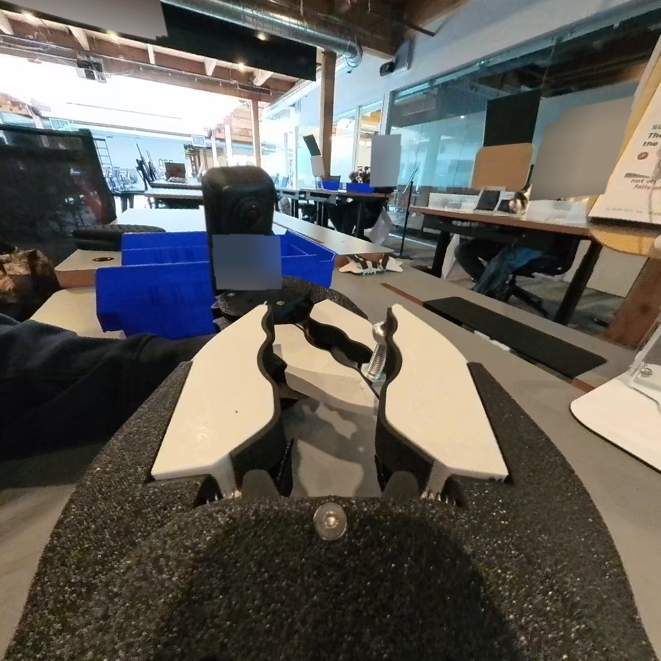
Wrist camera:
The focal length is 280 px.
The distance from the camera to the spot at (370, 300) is 52.2 cm.
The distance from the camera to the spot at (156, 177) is 356.6 cm.
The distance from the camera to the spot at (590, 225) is 28.0 cm.
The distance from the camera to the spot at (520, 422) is 7.0 cm.
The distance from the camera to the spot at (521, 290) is 222.4 cm.
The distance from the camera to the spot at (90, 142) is 109.0 cm.
